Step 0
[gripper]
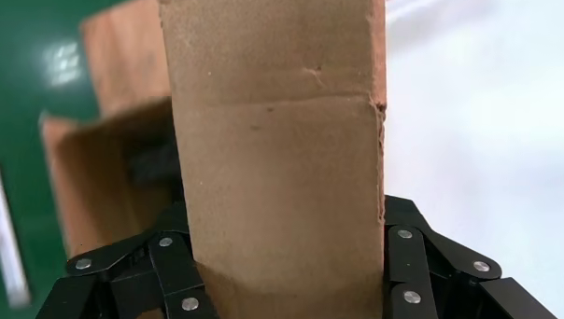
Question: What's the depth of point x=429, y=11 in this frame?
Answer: 566 mm

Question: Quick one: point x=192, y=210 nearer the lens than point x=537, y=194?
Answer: yes

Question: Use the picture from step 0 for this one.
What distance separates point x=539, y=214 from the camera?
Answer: 572 mm

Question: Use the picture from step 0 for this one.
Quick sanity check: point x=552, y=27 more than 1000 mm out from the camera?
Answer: no

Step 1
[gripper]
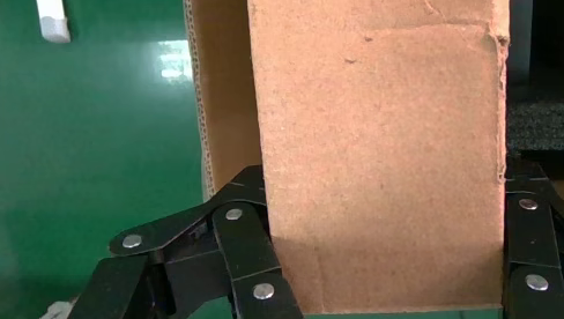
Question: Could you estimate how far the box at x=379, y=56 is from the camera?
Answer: 106 mm

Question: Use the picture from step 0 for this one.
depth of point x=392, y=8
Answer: 570 mm

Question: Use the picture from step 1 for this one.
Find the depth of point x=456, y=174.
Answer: 109 mm

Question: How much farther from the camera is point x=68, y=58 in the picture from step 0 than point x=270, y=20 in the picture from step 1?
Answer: 505 mm

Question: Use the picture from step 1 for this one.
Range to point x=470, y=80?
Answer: 102 mm

